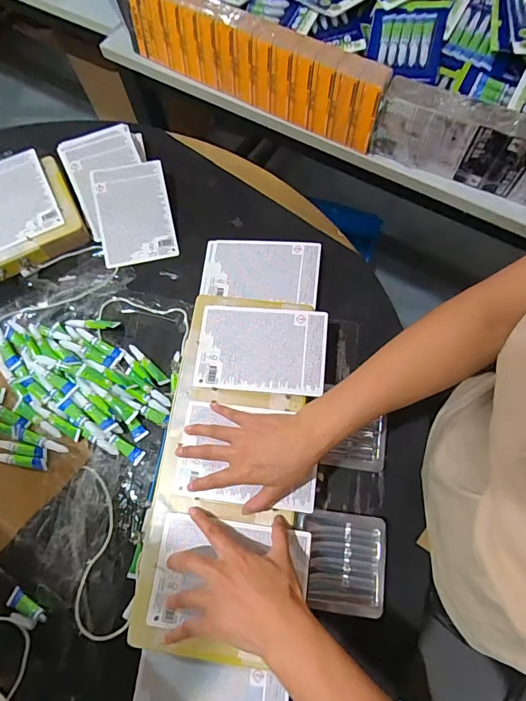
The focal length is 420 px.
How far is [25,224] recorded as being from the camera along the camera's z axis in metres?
0.648

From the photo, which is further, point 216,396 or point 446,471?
point 216,396

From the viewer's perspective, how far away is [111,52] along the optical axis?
84.9 centimetres

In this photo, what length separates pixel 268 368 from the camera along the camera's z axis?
545 mm

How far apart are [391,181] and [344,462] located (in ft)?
1.600

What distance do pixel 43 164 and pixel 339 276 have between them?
1.702ft

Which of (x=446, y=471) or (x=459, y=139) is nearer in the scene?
(x=446, y=471)

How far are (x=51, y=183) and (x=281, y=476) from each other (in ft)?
1.923

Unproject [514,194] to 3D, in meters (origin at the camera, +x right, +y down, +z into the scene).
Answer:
(0.388, -0.240, 0.644)

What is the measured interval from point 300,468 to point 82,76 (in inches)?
63.94

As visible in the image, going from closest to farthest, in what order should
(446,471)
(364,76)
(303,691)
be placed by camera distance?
(303,691) < (446,471) < (364,76)

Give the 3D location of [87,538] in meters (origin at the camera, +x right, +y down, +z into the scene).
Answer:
(-0.219, 0.234, 0.520)

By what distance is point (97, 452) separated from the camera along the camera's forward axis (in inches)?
21.77

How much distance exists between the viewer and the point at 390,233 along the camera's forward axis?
57.53 inches

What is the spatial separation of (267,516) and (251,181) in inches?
21.07

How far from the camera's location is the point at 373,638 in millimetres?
458

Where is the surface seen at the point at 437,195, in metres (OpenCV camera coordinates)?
(0.291, -0.260, 0.699)

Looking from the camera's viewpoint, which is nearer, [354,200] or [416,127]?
[416,127]

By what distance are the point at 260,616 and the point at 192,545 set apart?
0.128m

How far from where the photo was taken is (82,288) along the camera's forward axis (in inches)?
25.41

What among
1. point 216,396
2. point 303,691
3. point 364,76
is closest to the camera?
point 303,691

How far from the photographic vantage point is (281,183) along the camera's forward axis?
2.332ft

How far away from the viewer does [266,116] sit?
757 mm
